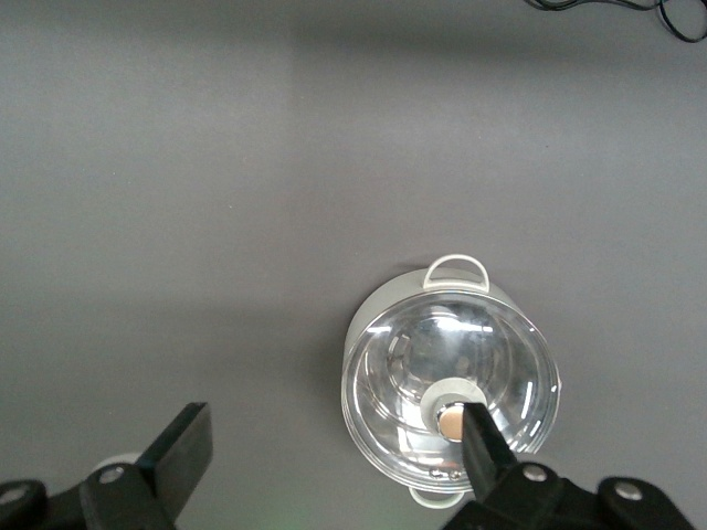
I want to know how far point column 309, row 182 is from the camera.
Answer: 0.564 m
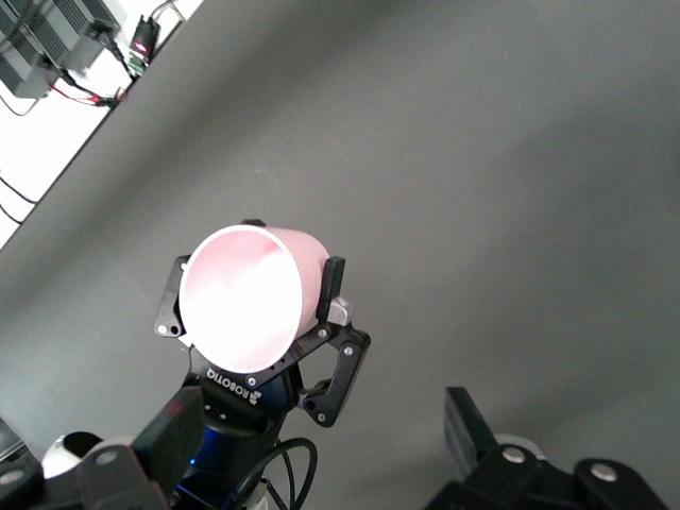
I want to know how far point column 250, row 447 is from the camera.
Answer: 0.286 m
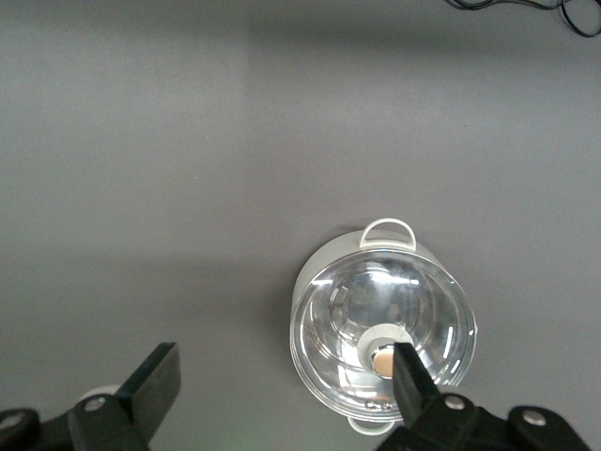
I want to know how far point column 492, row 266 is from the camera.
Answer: 0.581 m
